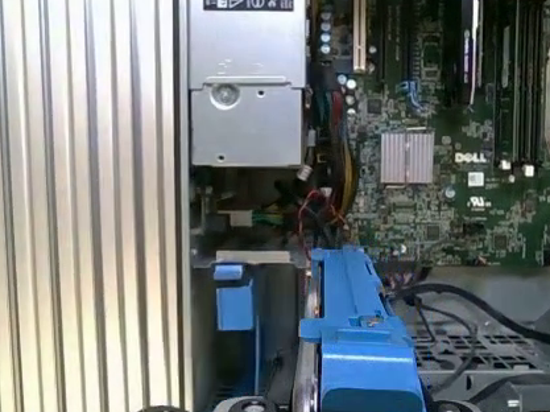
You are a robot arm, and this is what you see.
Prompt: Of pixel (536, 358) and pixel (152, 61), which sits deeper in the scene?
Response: Pixel (152, 61) is further.

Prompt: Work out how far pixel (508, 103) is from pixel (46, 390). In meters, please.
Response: It's about 0.491 meters.

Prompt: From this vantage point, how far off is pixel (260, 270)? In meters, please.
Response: Looks like 0.331 meters.

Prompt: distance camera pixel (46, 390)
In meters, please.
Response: About 0.496 meters.

